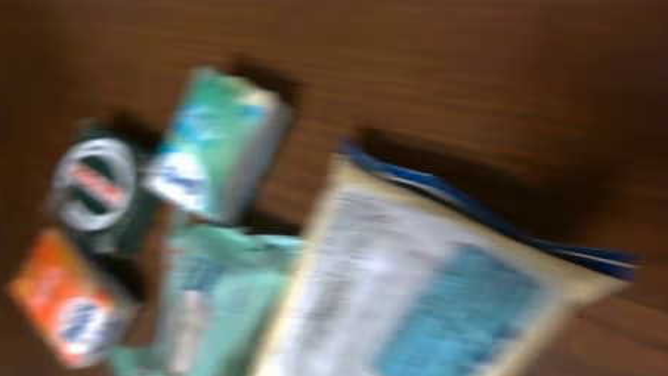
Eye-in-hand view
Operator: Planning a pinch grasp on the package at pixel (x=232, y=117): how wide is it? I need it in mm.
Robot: I'd put it at 55 mm.
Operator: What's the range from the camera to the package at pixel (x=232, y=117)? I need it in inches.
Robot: The depth is 9.6 in.
